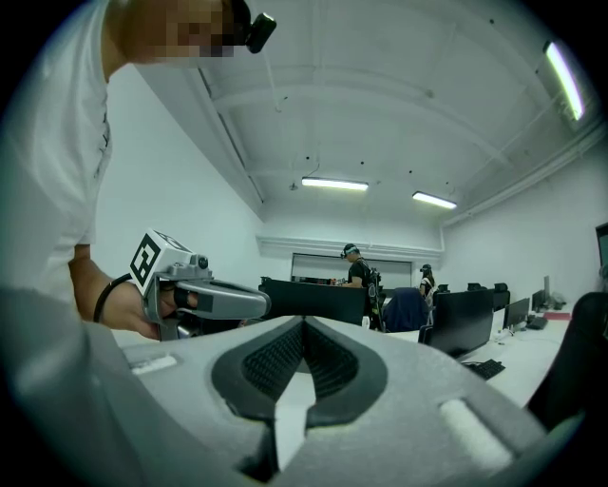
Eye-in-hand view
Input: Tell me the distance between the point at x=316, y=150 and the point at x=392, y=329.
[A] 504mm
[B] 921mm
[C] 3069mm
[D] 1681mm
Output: C
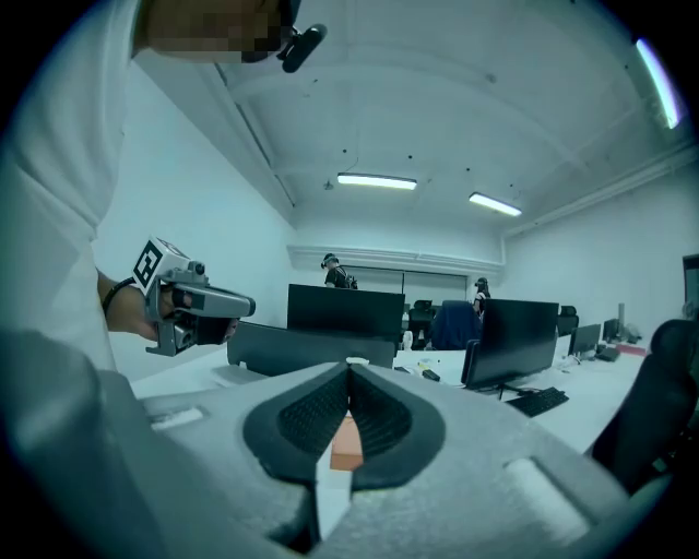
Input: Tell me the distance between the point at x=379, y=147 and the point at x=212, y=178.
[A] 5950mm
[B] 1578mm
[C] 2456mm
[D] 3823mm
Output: C
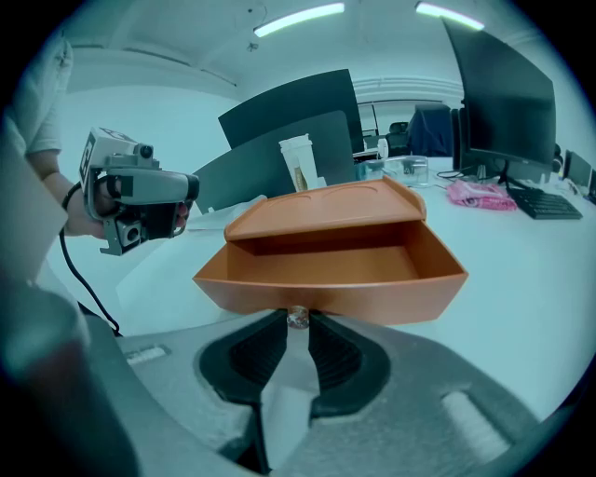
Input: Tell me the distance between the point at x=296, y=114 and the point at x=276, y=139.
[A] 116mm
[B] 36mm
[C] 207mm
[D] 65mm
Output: C
